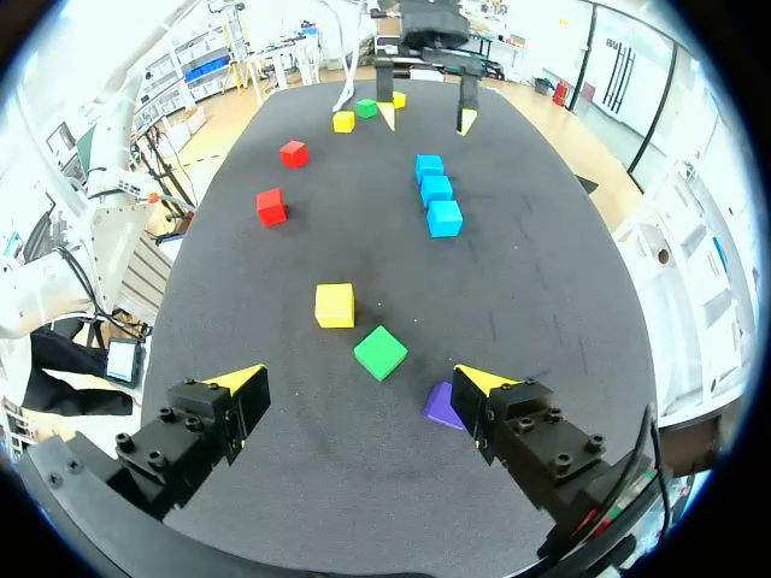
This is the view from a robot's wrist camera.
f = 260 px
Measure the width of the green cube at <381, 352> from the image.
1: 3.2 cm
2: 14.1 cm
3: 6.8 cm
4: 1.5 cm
1
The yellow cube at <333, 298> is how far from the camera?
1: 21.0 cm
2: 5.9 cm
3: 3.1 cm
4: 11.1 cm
1
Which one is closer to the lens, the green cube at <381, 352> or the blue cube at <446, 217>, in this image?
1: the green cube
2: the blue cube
1
